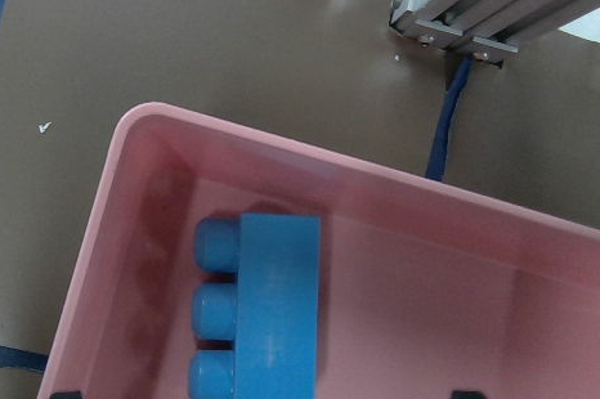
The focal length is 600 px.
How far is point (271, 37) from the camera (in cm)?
32.2
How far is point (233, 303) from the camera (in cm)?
27.7
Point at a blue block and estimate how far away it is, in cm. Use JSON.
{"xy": [265, 312], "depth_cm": 27.5}
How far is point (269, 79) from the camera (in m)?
0.320
